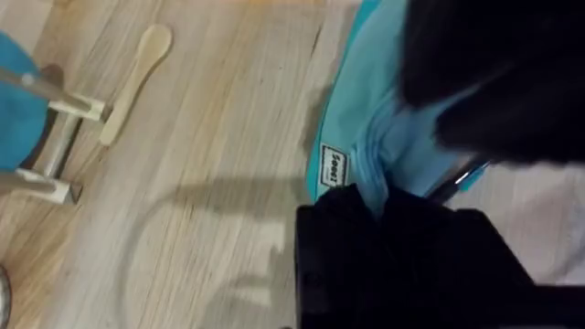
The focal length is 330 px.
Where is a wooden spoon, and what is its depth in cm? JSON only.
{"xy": [134, 82], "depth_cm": 27.5}
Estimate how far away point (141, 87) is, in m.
0.28
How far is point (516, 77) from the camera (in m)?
0.09
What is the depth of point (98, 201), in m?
0.26
